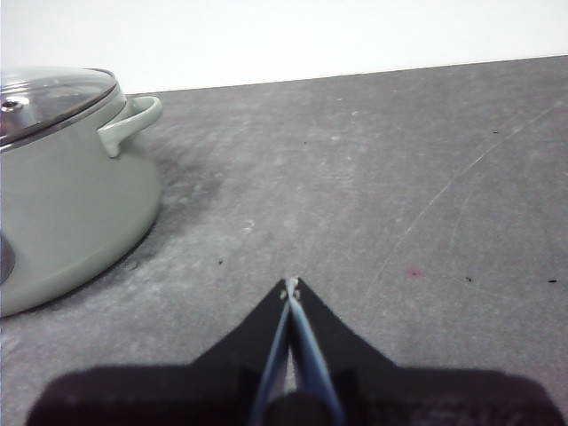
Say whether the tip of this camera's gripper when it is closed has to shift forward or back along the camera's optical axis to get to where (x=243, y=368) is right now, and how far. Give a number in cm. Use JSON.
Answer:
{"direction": "back", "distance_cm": 7.4}

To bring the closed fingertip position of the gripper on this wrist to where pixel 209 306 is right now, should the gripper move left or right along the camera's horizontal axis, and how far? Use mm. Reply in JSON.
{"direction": "left", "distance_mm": 61}

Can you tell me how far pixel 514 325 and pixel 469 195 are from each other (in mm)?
148

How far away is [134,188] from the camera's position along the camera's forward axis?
343 millimetres

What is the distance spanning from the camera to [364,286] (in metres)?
0.293

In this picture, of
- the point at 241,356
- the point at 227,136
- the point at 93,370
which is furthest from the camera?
the point at 227,136

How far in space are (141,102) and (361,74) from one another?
19.11 inches

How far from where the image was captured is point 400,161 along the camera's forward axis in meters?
0.440

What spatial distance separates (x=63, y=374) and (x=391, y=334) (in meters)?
0.218

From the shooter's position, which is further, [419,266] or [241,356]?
[419,266]

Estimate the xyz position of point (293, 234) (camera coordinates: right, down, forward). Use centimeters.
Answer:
(0.2, 2.1, 35.8)

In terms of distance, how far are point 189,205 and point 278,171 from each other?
0.108m

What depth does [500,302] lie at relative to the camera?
10.41 inches

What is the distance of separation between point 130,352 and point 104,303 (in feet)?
0.207

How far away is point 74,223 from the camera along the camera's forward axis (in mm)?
297

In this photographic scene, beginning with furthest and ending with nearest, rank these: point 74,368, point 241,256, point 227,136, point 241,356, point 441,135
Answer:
point 227,136
point 441,135
point 241,256
point 74,368
point 241,356

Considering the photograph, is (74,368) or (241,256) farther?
(241,256)

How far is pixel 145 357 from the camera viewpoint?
0.882 ft

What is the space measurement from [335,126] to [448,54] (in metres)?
0.290

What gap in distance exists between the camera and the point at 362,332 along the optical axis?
0.261 meters

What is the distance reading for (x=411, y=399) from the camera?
52 millimetres

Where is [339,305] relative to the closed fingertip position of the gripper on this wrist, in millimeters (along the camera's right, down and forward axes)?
(34, 40, 148)

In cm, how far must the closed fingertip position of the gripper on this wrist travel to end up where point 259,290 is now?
17.7

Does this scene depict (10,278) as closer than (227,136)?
Yes

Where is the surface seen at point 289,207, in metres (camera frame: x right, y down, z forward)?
(-0.001, -0.004, 0.398)

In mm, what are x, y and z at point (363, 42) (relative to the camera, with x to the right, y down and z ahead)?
(127, -299, 707)

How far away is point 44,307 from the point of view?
12.77 inches
